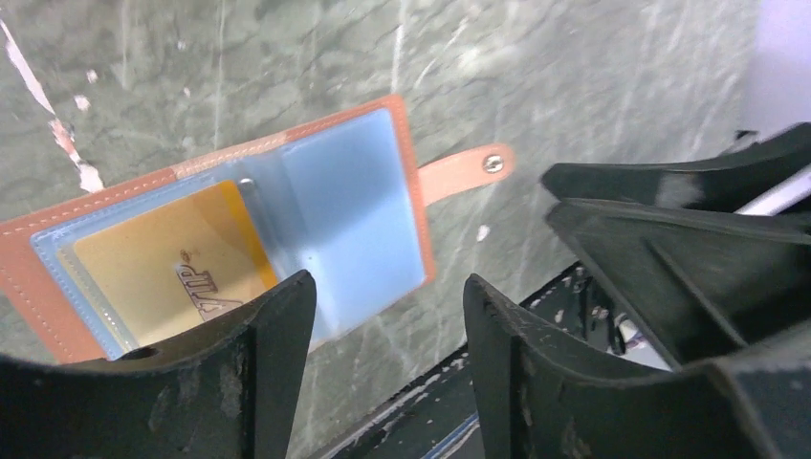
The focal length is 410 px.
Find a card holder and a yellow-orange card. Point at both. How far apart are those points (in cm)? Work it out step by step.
Card holder: at (136, 260), depth ~ 14.5 cm
Yellow-orange card: at (176, 263), depth ~ 15.2 cm
Offset in the image plane ~ 1.1 cm
Depth offset = 15.2 - 14.5 = 0.7 cm
Total distance = sqrt(offset in the image plane**2 + depth offset**2) = sqrt(1.1**2 + 0.7**2) = 1.3 cm
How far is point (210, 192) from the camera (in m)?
0.15
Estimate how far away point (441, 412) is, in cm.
28.2
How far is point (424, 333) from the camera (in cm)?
25.2
